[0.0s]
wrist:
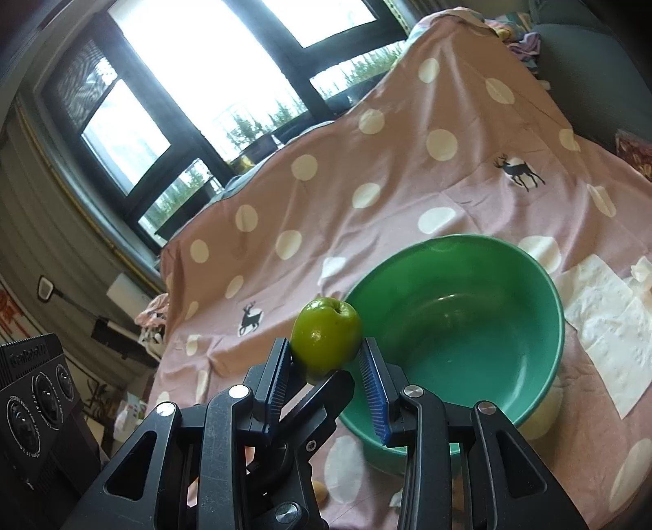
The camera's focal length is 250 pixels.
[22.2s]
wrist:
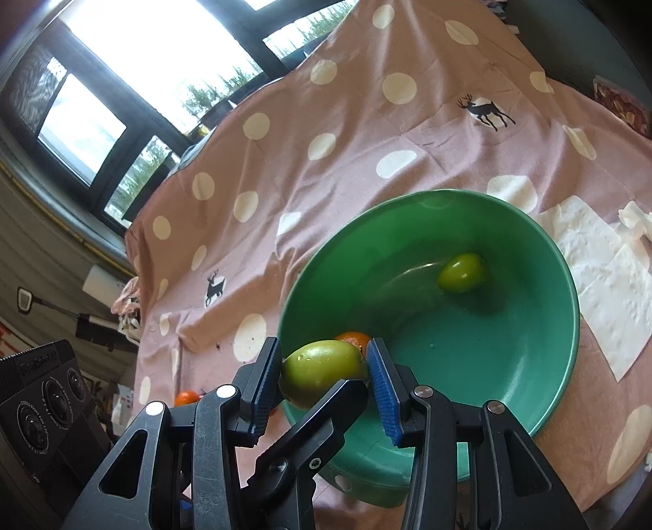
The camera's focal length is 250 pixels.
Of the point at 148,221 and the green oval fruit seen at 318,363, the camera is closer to the green oval fruit seen at 318,363.
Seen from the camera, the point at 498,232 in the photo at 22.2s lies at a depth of 151 mm.
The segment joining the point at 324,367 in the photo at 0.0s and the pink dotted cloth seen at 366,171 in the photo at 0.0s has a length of 493 mm.
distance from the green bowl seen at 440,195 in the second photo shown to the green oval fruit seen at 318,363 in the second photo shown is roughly 153 mm
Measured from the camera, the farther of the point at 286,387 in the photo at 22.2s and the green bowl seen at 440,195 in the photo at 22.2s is the green bowl seen at 440,195 in the photo at 22.2s.
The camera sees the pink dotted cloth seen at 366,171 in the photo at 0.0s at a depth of 506 mm.
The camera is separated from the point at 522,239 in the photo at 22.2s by 129 mm.
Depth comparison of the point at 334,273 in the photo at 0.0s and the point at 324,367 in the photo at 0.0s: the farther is the point at 334,273 in the photo at 0.0s.
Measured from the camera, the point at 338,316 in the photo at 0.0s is 109 mm away.
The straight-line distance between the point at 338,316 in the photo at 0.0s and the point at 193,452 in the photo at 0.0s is 81 mm.
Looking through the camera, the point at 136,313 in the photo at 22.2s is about 674 mm away.
